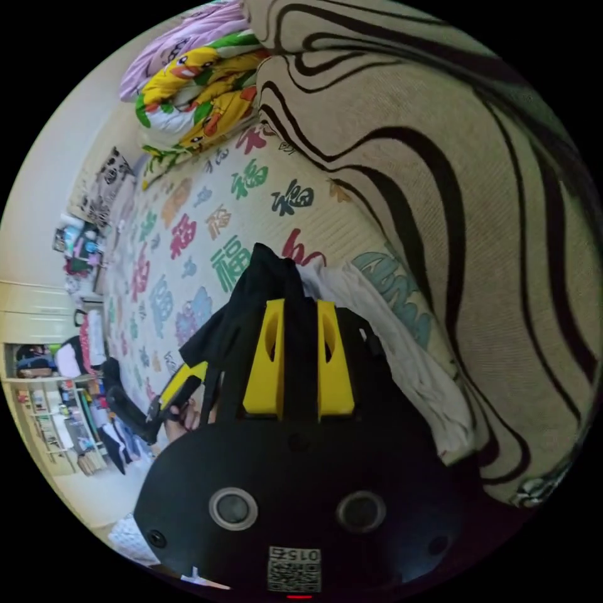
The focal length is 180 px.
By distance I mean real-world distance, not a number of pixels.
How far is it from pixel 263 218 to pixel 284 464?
0.36 m

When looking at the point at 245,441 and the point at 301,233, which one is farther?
the point at 301,233

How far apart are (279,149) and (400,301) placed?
416 millimetres

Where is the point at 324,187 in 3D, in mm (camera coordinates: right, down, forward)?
(46, -214, 279)

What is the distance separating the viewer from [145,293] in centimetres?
47.0

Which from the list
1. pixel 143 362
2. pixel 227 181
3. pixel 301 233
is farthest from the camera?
pixel 143 362

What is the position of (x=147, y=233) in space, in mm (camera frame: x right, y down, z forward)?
(-600, -283, 511)

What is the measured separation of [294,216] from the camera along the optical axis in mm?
297

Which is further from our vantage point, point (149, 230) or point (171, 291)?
point (149, 230)

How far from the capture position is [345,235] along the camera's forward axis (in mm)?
263

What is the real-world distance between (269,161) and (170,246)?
36.3 centimetres

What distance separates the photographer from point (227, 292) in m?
0.34

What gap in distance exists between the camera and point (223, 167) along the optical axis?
1.246 ft

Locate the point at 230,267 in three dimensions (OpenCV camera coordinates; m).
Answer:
(-0.138, -0.076, 0.337)

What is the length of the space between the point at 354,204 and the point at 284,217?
12.8cm

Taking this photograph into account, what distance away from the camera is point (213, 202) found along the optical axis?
375 mm

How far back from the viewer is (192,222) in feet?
1.31

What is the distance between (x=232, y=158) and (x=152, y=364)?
2.212 feet

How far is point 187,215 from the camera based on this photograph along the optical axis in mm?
411

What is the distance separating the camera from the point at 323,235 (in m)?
0.28

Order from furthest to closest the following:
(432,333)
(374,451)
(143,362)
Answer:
(143,362)
(432,333)
(374,451)

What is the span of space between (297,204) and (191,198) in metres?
0.37

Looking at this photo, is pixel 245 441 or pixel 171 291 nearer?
pixel 245 441
